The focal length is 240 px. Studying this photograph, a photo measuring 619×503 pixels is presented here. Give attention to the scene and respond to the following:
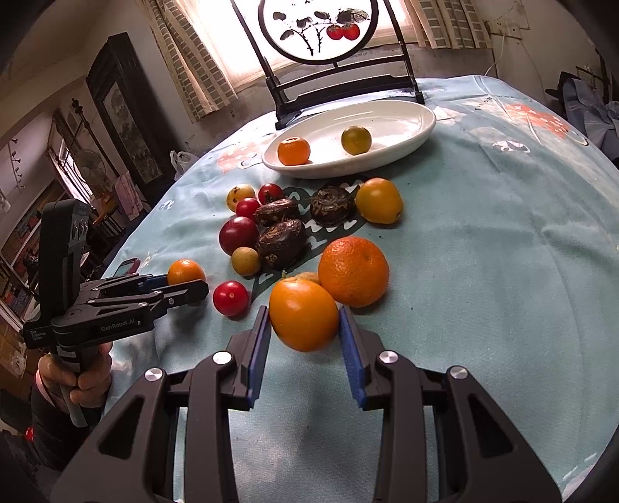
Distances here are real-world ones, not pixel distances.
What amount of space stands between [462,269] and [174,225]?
40.3cm

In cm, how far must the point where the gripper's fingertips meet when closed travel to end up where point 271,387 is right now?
5.3

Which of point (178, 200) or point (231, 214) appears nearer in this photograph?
point (231, 214)

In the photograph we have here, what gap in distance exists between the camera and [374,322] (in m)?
0.138

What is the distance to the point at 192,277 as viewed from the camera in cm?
19.9

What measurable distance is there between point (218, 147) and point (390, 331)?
691mm

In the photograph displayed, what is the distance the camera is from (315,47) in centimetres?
41.5

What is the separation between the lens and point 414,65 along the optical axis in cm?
76.0

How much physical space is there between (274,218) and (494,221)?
0.193m

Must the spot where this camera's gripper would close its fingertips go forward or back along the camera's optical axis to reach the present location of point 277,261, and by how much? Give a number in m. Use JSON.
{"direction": "forward", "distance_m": 0.064}

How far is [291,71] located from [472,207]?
1.216m

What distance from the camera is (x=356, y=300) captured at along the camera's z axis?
132 millimetres

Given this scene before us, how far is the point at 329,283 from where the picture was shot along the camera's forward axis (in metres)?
0.137

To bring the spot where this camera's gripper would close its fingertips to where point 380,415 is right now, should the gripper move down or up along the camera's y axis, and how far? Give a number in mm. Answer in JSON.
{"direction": "down", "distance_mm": 46}

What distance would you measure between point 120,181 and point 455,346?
2.263 meters

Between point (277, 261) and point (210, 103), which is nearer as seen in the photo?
point (277, 261)

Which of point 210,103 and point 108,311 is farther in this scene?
point 210,103

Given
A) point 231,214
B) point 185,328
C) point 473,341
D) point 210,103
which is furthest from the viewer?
point 210,103

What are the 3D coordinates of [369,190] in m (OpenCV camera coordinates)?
(0.051, -0.049, 0.182)

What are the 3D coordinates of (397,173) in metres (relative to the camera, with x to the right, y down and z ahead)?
(0.098, -0.085, 0.234)

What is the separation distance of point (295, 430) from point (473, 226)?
7.30 inches

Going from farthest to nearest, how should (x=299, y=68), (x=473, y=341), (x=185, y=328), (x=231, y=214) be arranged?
1. (x=299, y=68)
2. (x=231, y=214)
3. (x=185, y=328)
4. (x=473, y=341)

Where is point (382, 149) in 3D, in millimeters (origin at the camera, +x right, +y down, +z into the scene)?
(73, -100, 207)

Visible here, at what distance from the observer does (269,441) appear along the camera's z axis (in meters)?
0.103

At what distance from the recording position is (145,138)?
123.5 cm

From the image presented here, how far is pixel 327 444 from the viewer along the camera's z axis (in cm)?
9.3

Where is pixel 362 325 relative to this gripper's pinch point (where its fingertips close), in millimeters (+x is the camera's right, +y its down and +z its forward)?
(33, 9, 10)
